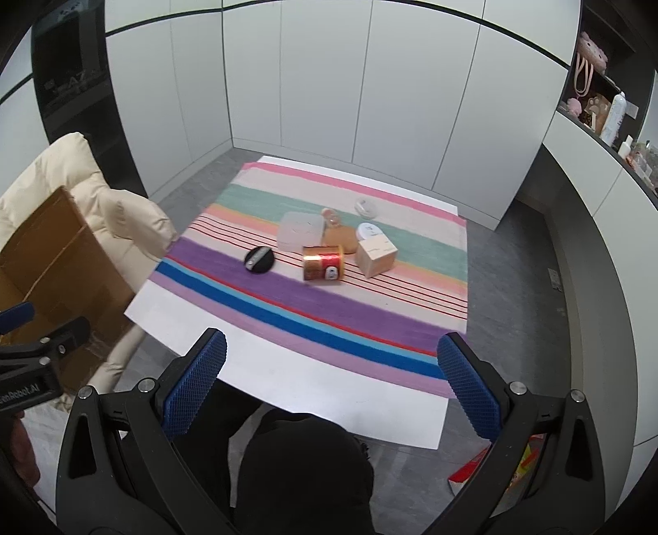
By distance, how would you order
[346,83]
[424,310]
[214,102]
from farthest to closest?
1. [214,102]
2. [346,83]
3. [424,310]

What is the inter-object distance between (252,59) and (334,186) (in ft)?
3.873

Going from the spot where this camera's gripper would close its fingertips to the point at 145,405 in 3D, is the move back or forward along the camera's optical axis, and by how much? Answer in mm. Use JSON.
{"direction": "back", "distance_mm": 77}

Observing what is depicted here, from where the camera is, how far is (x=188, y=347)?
324 mm

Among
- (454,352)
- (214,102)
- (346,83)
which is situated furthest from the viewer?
(214,102)

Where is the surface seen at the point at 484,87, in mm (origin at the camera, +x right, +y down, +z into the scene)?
(675, -748, 758)

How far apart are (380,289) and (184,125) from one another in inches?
56.54

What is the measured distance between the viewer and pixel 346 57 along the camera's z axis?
92.6 centimetres

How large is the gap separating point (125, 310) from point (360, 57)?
1285mm

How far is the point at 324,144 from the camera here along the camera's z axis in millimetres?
1360

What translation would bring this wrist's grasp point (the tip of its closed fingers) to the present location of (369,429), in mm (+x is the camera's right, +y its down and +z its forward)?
(51, 186, 146)

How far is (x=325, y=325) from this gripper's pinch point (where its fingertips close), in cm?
24.8

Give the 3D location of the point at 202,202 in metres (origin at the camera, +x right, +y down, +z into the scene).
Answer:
(-0.686, -0.308, 1.229)

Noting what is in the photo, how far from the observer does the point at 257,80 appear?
1.173 metres

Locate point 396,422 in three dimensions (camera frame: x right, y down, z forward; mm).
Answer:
(90, 219, 281)

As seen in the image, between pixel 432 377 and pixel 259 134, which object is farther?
pixel 259 134

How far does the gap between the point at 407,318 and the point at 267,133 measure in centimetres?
148.7

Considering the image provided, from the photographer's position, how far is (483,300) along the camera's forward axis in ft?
3.141

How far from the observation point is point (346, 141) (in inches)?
50.75

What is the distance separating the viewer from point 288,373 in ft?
1.048

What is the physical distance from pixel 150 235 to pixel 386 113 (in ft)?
3.719

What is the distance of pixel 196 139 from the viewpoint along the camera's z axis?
128.6 centimetres

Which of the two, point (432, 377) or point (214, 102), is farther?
point (214, 102)

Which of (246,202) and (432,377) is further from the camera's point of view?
(246,202)

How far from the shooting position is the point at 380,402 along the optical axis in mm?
299

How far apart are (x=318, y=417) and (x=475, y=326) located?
87.6 cm

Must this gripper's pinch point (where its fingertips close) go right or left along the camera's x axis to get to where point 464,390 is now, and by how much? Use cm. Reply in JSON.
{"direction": "right", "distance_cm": 5.0}
